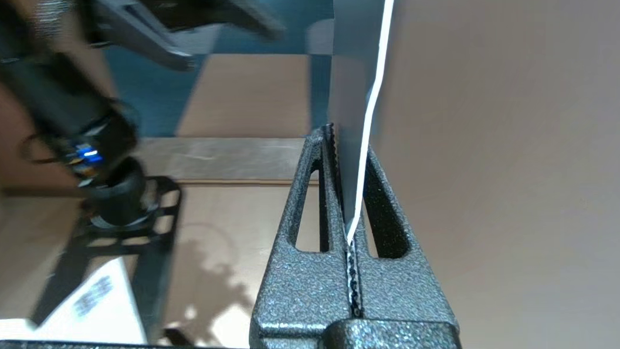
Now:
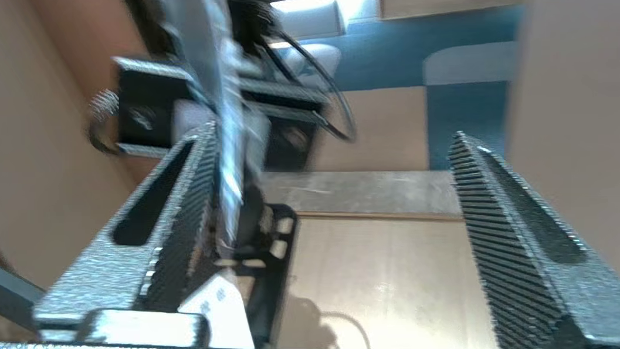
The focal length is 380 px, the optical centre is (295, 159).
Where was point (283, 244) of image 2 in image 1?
[169, 217]
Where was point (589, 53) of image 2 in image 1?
[452, 45]
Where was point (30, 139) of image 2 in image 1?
out of view
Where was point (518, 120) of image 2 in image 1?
[390, 97]
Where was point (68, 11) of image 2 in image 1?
out of view
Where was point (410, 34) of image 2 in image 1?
[295, 0]
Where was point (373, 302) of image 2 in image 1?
[257, 265]
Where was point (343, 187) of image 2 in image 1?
[227, 153]
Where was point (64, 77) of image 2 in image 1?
out of view
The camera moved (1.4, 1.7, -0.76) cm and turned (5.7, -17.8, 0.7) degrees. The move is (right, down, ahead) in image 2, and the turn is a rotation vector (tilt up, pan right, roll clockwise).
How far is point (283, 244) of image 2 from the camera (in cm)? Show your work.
Match in image 1: (169, 217)
Lens distortion: small
With the camera's turn undone = (169, 217) rotated by (-5.7, 17.8, -0.7) degrees = (291, 253)
Disparity in y = 253 - 244 = 9 px, too small to triangulate
Depth by eye ~ 59.5 cm
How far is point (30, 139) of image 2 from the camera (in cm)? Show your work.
Match in image 1: out of view, so can't triangulate
Depth by eye ~ 101.7 cm
